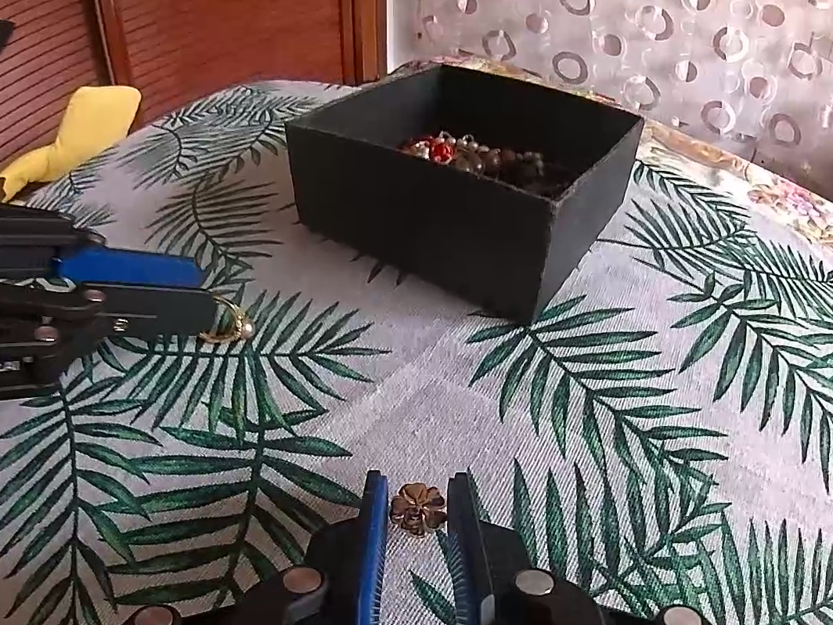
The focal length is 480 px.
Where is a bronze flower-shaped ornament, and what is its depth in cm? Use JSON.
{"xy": [417, 507], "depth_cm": 12.7}
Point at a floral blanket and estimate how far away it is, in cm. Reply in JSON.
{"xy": [726, 426], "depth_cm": 15.1}
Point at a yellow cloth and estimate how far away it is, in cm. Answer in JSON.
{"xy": [99, 114], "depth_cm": 47.4}
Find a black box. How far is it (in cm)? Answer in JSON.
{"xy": [499, 245], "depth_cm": 16.2}
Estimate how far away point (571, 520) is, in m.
0.132
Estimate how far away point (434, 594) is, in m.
0.119
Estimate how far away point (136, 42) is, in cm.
63.6
